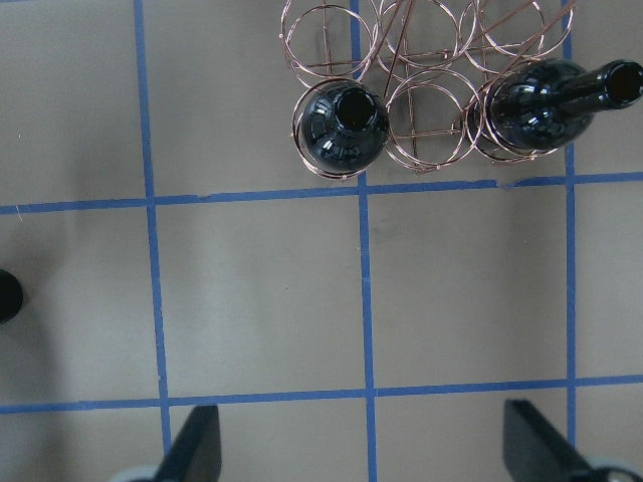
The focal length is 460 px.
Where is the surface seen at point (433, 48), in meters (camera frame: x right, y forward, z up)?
(0.119, 0.520, 0.212)

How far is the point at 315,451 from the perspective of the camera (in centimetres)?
55.5

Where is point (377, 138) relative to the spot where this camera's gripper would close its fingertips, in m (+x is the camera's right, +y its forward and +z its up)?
(0.027, 0.196, 0.137)

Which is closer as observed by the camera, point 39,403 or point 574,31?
point 574,31

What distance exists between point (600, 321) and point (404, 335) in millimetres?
230

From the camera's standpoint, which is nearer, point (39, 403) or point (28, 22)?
point (28, 22)

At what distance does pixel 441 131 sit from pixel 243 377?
366mm

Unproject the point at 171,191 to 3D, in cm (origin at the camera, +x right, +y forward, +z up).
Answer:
(-17.9, 53.3, 5.4)

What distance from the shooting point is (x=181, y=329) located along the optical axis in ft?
1.788

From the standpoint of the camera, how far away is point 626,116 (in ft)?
1.724

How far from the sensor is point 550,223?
1.752 feet

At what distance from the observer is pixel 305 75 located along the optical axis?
1.716 ft

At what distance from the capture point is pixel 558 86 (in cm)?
34.3

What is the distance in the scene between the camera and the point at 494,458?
55.5 cm

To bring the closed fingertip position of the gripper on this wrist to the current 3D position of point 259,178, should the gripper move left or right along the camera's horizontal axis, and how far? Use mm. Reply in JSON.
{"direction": "left", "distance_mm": 88}

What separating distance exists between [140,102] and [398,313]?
382 mm

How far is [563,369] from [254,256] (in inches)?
15.20

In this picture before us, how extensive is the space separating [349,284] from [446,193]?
0.154m

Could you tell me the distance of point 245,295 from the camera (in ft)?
1.777

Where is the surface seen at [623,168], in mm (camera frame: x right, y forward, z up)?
(339, 529, 80)

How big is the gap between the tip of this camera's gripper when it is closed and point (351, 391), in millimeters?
408

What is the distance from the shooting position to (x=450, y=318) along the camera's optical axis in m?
0.542

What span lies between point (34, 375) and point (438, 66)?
584mm

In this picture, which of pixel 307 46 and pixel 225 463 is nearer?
pixel 307 46

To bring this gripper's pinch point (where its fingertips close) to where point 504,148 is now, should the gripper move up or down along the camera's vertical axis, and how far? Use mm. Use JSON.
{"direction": "up", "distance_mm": 141}
